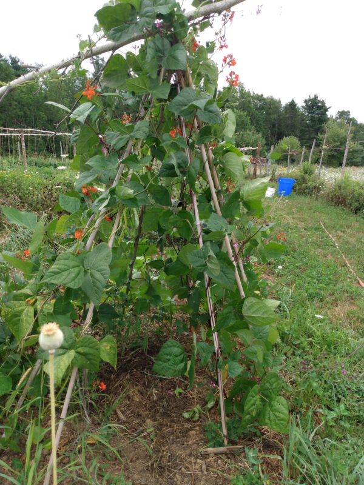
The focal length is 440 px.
(1) So is the garden stake at (x=210, y=298) further from the camera than 9.4 feet, would you say?
Solution: No
(2) At what distance from the camera does the twining stem at (x=135, y=250) appear? Tell me briefly.
Solution: Around 7.3 feet.
(3) Distance of the surface at (x=157, y=154) from the lens? Answer in a sentence.
Solution: The depth is 6.9 feet.
(4) How far off is the garden stake at (x=210, y=298) from the surface at (x=129, y=26)? Tell me briefly.
Solution: About 4.2 feet apart.
(5) At what distance from the camera does the surface at (x=208, y=263) appear? Tell me briefly.
Solution: Looks like 6.3 feet.
(6) Range to the surface at (x=129, y=26)? Answer in a sentence.
Solution: The surface at (x=129, y=26) sits about 6.2 feet away.
(7) 3 feet — is the surface at (x=91, y=141) closer than that to the camera?
Solution: No
